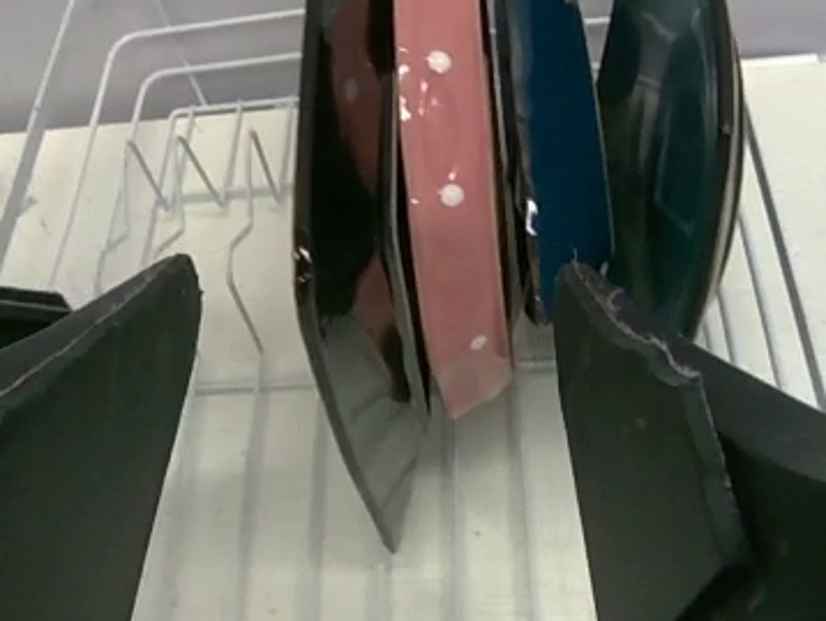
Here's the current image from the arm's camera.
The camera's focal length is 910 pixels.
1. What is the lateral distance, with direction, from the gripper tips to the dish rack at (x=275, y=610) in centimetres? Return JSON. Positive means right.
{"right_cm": -5.0}
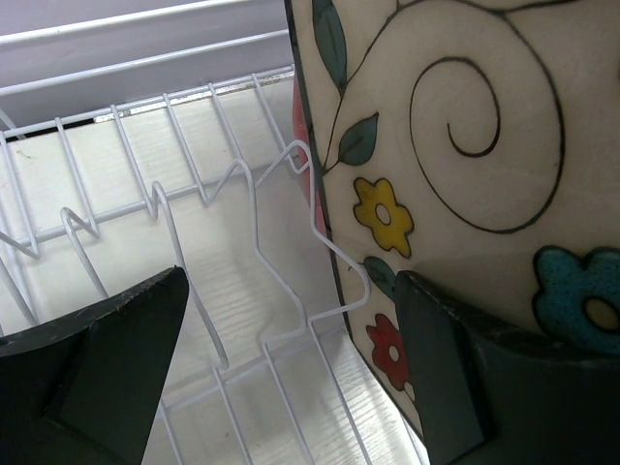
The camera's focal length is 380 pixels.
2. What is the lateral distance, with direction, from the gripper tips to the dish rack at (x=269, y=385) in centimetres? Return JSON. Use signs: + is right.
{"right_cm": -1.4}
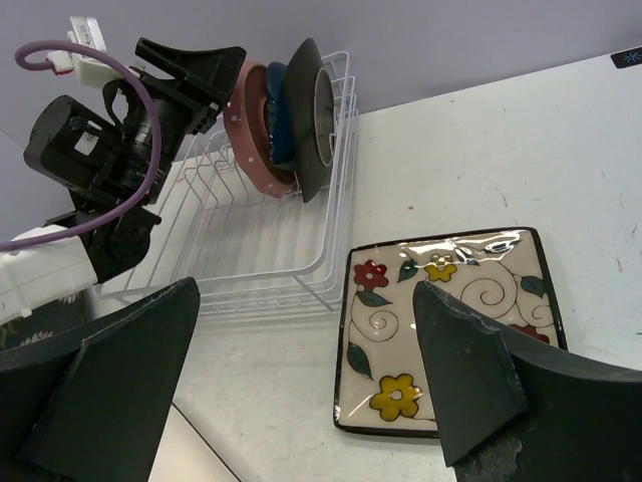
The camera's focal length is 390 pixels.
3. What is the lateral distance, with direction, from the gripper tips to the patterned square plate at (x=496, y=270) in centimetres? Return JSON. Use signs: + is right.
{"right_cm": 18.8}
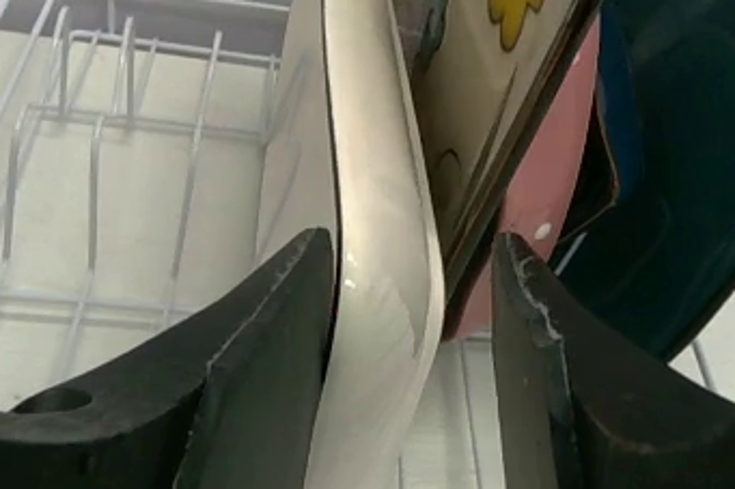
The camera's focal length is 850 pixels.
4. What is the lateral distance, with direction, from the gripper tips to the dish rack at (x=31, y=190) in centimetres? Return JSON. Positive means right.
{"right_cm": -17.3}
